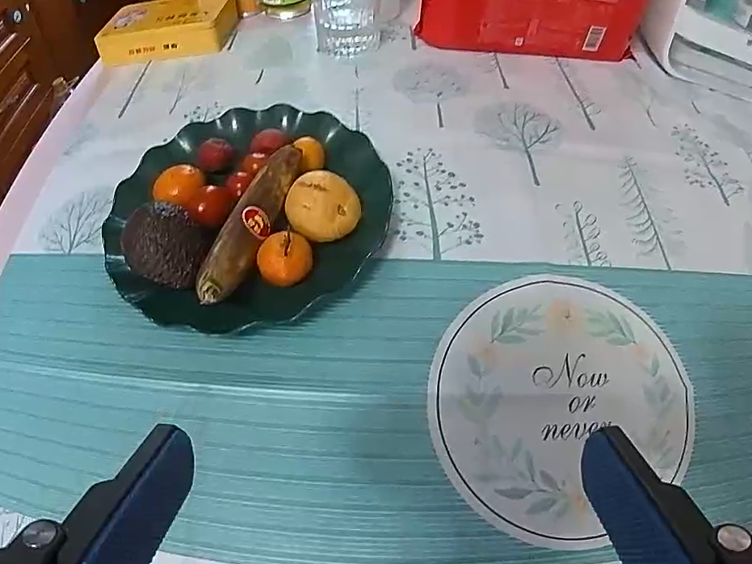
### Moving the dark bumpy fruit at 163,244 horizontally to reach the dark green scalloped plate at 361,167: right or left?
Right

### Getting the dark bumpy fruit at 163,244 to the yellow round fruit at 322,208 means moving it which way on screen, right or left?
Right

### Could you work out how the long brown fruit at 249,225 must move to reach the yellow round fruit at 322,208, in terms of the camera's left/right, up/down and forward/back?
54 millimetres right, 11 millimetres up, 4 millimetres back

